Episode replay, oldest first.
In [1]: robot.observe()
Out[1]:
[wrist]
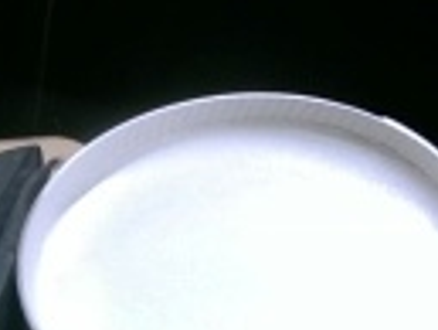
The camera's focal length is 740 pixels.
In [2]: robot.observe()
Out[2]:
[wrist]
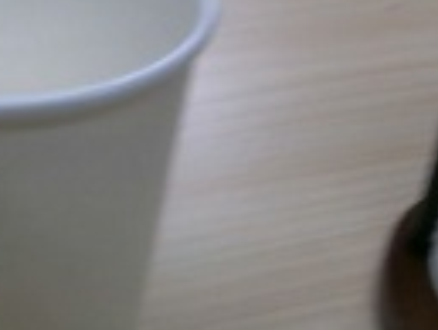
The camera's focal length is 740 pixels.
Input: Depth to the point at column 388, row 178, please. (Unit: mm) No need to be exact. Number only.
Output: 244
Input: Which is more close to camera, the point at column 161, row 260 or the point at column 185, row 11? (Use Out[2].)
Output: point at column 185, row 11
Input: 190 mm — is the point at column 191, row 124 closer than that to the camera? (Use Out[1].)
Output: Yep.
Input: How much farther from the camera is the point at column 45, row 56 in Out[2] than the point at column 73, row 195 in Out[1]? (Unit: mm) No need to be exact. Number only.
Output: 70
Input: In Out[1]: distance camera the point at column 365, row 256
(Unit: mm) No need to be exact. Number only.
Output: 89
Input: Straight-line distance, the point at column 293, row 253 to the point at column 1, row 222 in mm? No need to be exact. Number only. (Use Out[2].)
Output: 112
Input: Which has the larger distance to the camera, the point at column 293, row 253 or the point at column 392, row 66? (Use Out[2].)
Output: point at column 392, row 66
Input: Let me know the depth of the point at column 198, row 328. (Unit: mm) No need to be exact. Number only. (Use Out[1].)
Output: 83
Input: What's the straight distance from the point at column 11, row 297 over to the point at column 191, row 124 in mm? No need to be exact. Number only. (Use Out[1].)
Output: 41
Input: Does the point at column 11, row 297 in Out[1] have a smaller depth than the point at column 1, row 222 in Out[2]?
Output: Yep.
